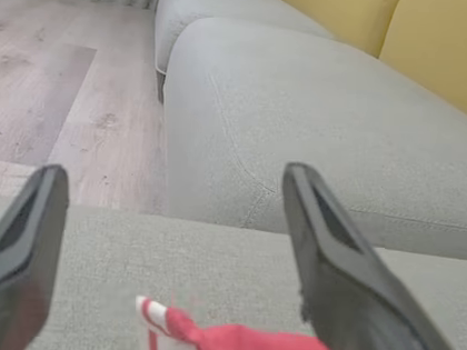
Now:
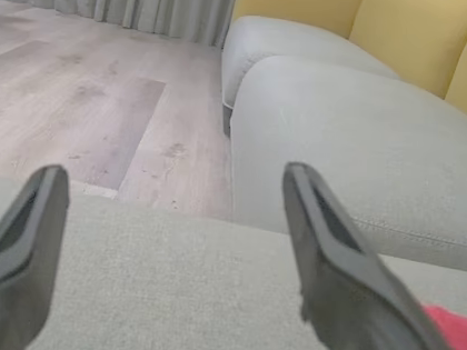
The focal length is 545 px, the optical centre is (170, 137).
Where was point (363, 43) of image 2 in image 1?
[296, 3]
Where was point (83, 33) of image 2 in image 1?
out of view
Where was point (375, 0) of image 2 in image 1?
out of view
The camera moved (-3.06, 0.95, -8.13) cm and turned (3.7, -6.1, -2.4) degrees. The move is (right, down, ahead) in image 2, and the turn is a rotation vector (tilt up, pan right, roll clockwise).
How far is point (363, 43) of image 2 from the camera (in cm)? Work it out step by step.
In image 1: (296, 3)
Lens distortion: small
Corrected for the turn = (296, 3) rotated by (-3.7, 6.1, 2.4) degrees = (362, 43)
Disparity in x = 362 - 363 = -1 px, too small to triangulate
Estimated depth ≈ 248.5 cm
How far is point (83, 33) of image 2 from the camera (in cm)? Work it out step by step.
In image 1: out of view, so can't triangulate
Estimated depth ≈ 314.9 cm
